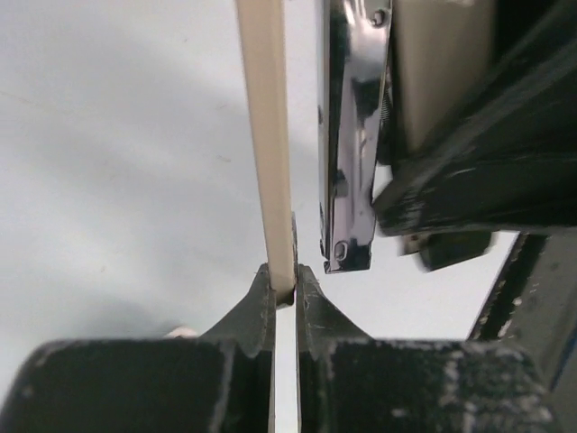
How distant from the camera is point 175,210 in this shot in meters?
0.249

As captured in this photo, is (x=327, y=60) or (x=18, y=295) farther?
(x=18, y=295)

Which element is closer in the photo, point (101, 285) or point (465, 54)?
point (465, 54)

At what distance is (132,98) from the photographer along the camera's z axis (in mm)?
243

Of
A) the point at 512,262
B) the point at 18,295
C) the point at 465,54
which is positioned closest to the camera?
the point at 465,54

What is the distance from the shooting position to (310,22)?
257 mm

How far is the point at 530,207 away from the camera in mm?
86

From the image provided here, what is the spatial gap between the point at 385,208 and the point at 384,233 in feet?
0.033

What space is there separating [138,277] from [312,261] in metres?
0.125

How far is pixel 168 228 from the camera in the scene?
0.818 feet

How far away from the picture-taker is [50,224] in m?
0.239

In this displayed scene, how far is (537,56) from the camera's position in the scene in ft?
0.215

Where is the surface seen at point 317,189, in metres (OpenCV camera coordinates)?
(0.019, -0.022, 0.262)

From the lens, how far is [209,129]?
25.0cm

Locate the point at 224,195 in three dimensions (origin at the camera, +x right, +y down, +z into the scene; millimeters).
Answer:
(-49, -17, 253)

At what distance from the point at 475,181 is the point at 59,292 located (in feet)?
0.870

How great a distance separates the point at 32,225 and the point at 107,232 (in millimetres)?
49

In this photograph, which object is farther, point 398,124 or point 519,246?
point 519,246

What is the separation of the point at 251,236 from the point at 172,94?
11.5 centimetres

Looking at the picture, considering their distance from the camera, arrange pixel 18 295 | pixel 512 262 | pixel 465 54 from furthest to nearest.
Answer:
pixel 512 262
pixel 18 295
pixel 465 54

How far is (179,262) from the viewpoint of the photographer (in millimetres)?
251

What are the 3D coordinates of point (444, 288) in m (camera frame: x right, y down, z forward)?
(0.120, 0.054, 0.276)

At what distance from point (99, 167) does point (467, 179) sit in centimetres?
23.7
